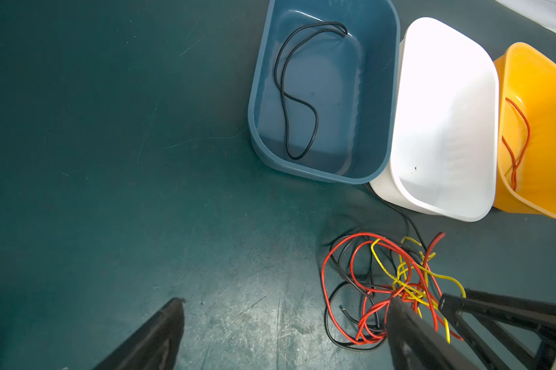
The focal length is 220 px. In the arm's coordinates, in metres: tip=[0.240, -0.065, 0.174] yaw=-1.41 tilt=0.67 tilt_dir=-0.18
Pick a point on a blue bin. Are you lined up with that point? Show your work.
Blue bin: at (342, 72)
Spot straight below the gripper: (243, 259)
Error right in the image ≈ 0.135 m
Error up in the image ≈ 0.241 m
Image right, in the arm's axes = (cos(yaw), sin(yaw)) = (cos(-1.41), sin(-1.41)) = (0.160, -0.987)
Image up, in the arm's axes = (-sin(yaw), cos(yaw)) = (0.987, 0.160)
Move = error right × image right + error up × image up = 0.135 × (0.160, -0.987) + 0.241 × (0.987, 0.160) = (0.259, -0.095) m
Target = tip + move = (0.240, -0.065) + (0.259, -0.095) = (0.499, -0.160) m
Distance to move = √(0.259² + (-0.095)²) = 0.276 m
Lined up (within 0.02 m)? 0.276 ≥ 0.02, so no
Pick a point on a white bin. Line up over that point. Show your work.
White bin: at (438, 175)
Spot straight below the gripper: (243, 259)
Error right in the image ≈ 0.298 m
Error up in the image ≈ 0.107 m
Image right, in the arm's axes = (cos(yaw), sin(yaw)) = (cos(-1.41), sin(-1.41)) = (0.160, -0.987)
Image up, in the arm's axes = (-sin(yaw), cos(yaw)) = (0.987, 0.160)
Move = error right × image right + error up × image up = 0.298 × (0.160, -0.987) + 0.107 × (0.987, 0.160) = (0.153, -0.277) m
Target = tip + move = (0.240, -0.065) + (0.153, -0.277) = (0.393, -0.342) m
Distance to move = √(0.153² + (-0.277)²) = 0.316 m
Lined up before the move (within 0.02 m)? 0.316 ≥ 0.02, so no
